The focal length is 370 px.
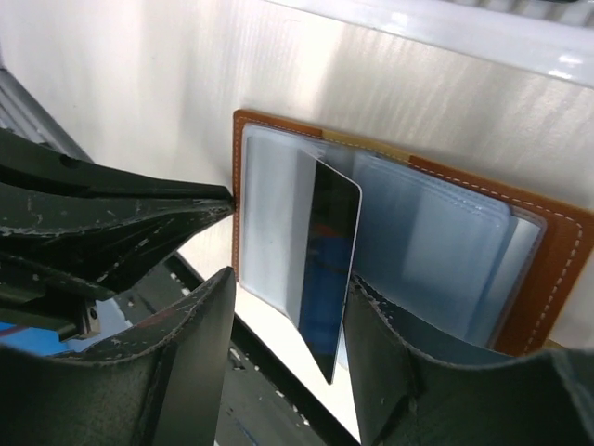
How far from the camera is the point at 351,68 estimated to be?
0.463 feet

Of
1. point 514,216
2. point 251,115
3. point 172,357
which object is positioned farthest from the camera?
point 251,115

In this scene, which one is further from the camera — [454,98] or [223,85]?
[223,85]

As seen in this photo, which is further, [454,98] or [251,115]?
[251,115]

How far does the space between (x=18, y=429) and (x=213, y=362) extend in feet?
0.24

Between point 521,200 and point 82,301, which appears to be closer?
point 521,200

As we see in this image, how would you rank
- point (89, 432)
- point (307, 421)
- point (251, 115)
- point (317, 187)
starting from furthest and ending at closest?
1. point (307, 421)
2. point (251, 115)
3. point (317, 187)
4. point (89, 432)

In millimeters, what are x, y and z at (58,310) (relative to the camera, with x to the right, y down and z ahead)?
(-115, 41, 173)

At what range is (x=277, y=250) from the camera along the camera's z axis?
7.36 inches

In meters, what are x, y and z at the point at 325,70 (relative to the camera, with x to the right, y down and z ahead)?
(0.012, -0.064, 0.149)

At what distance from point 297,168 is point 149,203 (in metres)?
0.07

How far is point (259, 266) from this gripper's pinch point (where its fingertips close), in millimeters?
54

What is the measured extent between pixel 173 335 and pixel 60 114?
397mm

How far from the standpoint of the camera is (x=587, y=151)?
99 millimetres

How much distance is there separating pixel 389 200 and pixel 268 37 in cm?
9.5

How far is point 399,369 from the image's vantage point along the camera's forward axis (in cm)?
6.9

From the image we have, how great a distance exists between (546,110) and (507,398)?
94mm

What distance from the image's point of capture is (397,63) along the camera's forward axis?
0.13 meters

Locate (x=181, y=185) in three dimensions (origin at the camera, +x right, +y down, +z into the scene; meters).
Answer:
(-0.059, -0.021, 0.186)

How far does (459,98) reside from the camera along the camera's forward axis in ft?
0.39

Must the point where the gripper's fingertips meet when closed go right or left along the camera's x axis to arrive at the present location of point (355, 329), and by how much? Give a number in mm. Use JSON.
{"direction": "right", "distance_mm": 22}

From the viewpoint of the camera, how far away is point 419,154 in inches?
5.19

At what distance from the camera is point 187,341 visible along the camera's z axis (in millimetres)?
81

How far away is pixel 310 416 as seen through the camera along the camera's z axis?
0.22 meters

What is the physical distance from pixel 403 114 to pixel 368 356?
0.09 metres

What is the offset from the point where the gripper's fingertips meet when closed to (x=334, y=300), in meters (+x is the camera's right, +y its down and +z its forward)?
(0.020, 0.011, 0.004)

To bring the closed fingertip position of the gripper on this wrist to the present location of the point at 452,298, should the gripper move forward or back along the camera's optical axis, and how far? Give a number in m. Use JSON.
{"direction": "back", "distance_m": 0.020}
